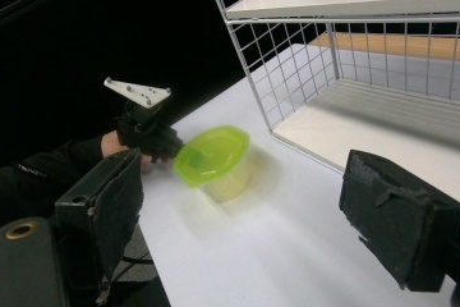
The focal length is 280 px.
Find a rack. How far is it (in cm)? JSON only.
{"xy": [366, 81], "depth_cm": 43.4}
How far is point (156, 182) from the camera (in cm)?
47.8
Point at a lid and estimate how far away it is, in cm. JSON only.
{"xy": [207, 157], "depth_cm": 39.7}
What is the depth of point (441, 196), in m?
0.063
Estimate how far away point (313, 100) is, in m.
0.440
